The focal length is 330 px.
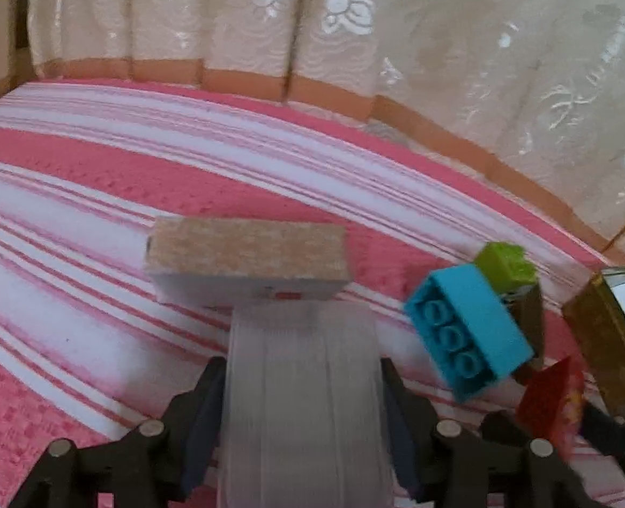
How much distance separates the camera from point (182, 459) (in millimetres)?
62

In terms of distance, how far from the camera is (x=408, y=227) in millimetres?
231

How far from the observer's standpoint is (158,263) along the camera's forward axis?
10.4cm

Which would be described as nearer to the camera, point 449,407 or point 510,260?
point 449,407

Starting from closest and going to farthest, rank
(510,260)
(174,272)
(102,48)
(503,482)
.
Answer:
(503,482), (174,272), (510,260), (102,48)

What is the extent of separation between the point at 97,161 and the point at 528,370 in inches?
12.44

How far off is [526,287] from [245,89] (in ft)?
1.039

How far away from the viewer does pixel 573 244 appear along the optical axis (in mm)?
344

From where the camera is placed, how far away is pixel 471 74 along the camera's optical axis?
10.53 inches

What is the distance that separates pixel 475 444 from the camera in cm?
6.5

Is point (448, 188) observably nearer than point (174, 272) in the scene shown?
No

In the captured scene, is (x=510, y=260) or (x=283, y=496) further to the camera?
(x=510, y=260)

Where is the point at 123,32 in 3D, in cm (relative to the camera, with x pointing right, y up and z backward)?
(-21.0, 26.1, -26.6)

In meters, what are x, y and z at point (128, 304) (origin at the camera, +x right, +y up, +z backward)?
(-0.083, -0.021, -0.130)

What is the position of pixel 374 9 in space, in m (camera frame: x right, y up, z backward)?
(0.059, 0.225, -0.235)

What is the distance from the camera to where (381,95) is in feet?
1.078

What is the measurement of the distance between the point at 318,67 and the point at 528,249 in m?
0.273

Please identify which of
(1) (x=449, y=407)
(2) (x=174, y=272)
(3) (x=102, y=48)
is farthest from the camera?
(3) (x=102, y=48)

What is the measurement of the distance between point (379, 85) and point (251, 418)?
342 mm

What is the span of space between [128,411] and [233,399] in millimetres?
46

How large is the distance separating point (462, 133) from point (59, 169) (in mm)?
377

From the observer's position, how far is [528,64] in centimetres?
23.6

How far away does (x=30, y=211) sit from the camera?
14.7 centimetres
